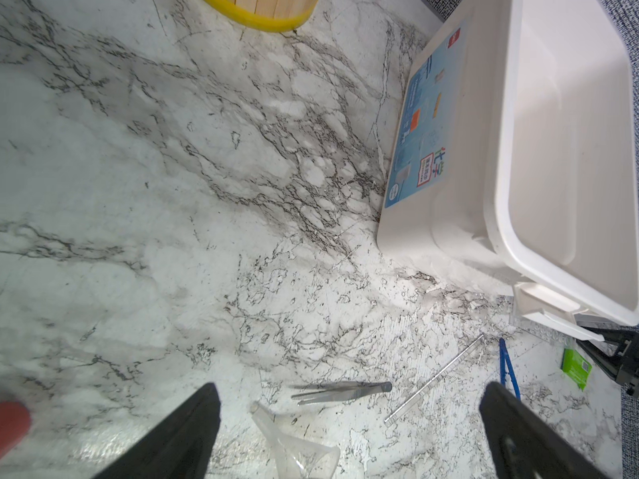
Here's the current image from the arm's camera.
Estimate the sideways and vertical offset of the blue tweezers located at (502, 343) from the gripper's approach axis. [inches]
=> The alignment correction needed for the blue tweezers located at (502, 343) in the end effector's frame is 9.4 inches to the right and 8.8 inches down.
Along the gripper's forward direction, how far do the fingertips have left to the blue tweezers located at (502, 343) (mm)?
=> Only counting the approach direction, the blue tweezers located at (502, 343) is forward of the fingertip plane by 243 millimetres.
